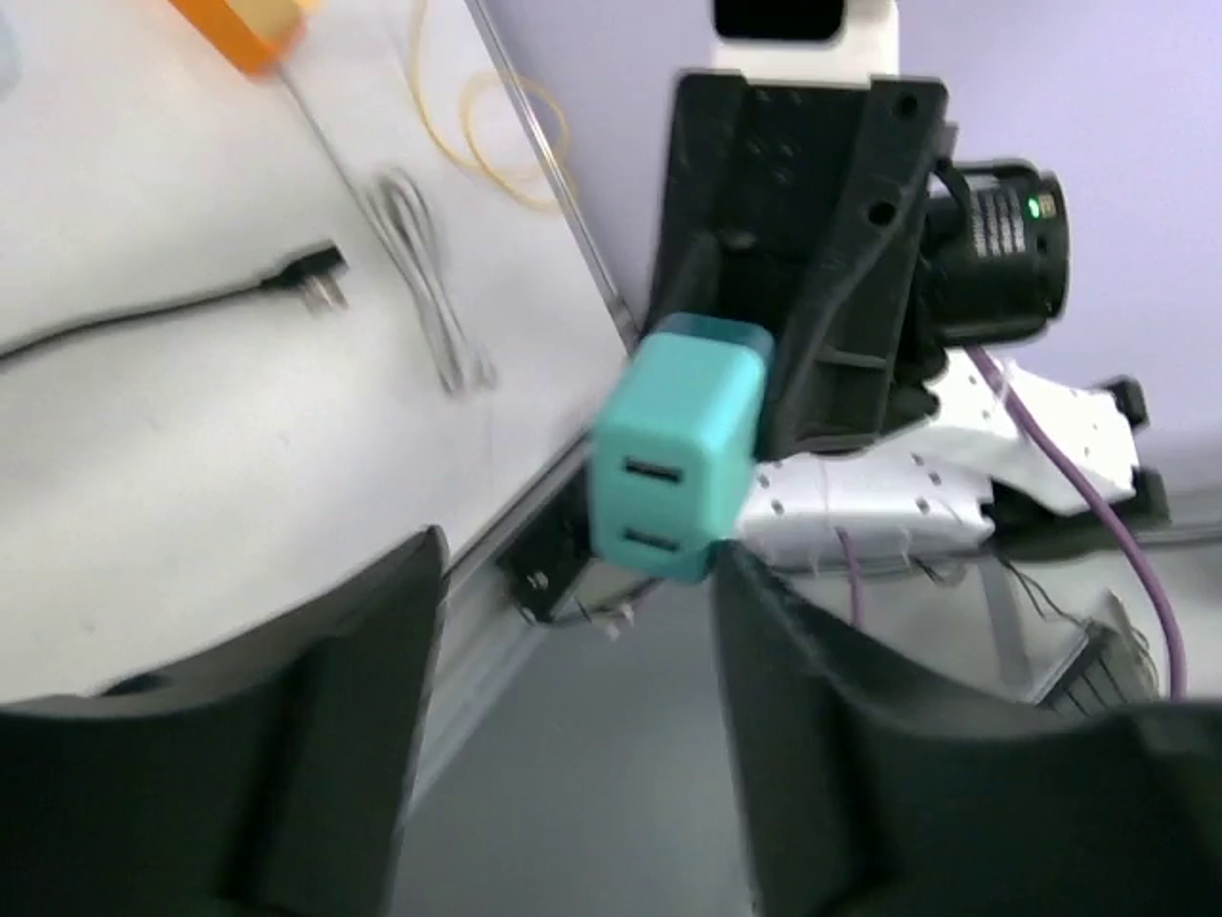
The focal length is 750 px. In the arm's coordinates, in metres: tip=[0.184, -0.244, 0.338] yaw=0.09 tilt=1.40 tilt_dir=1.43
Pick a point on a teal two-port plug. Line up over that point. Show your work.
Teal two-port plug: pixel (673, 438)
Going straight down, the gripper lands at: (19, 666)
Gap right in the image ~ -0.008 m, after correcting for the viewing angle (in raw pixels, the point is right of the landing spot)
Gap up in the image ~ 0.015 m
Image right, in the arm's axes = (cos(yaw), sin(yaw)) = (cos(0.09), sin(0.09)) = (0.996, 0.090)
Image up, in the arm's axes = (-sin(yaw), cos(yaw)) = (-0.090, 0.996)
Move = gap right * image right + gap up * image up = -0.008 * (0.996, 0.090) + 0.015 * (-0.090, 0.996) = (-0.009, 0.014) m
Goal = tip + move = (0.184, -0.244) + (-0.009, 0.014) = (0.175, -0.230) m
Distance to move = sqrt((-0.009)**2 + 0.014**2) = 0.017 m
Lined up to begin with (within 0.02 m)? 0.017 < 0.02, so yes
